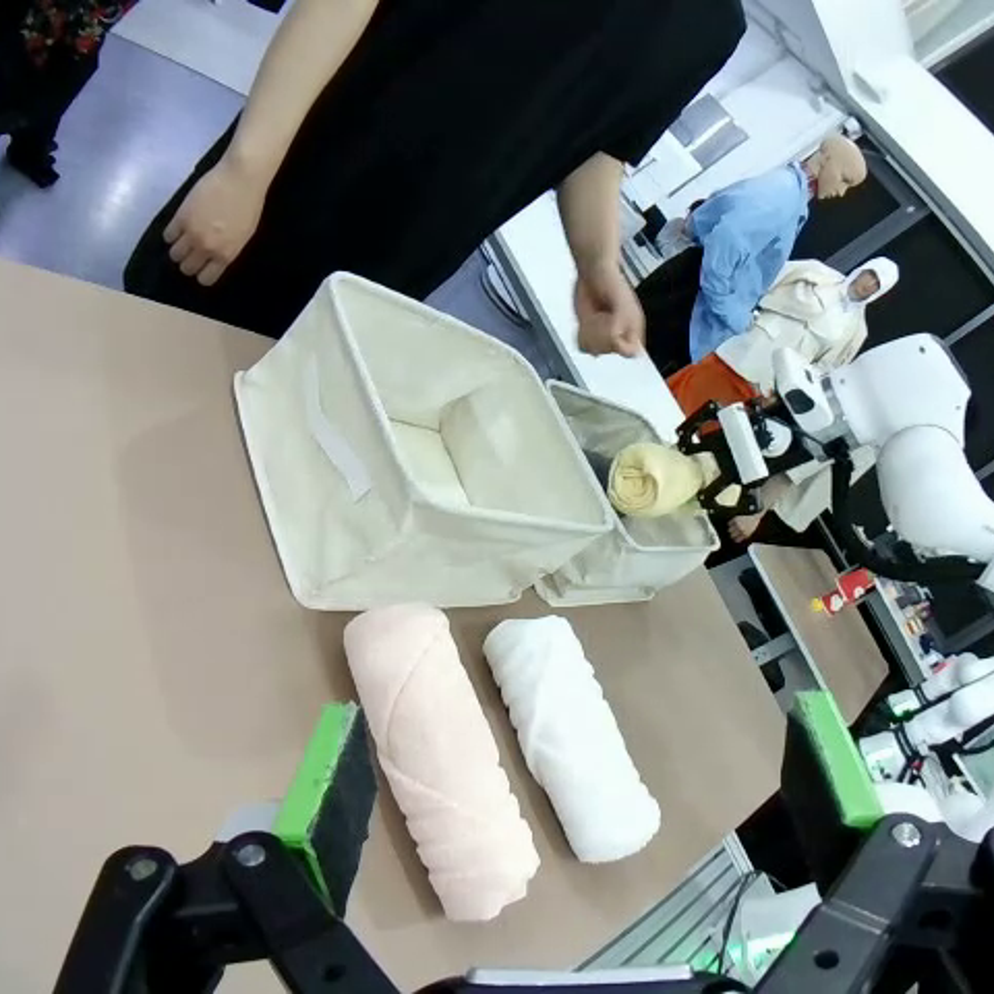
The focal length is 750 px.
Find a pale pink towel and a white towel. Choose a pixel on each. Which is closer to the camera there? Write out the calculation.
Pale pink towel: at (437, 754), depth ≈ 45.2 cm
White towel: at (572, 744), depth ≈ 57.5 cm
Compare the depths: 45.2 < 57.5
Answer: pale pink towel
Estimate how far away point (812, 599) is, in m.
2.29
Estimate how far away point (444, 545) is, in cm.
52.6
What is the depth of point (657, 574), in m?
0.88
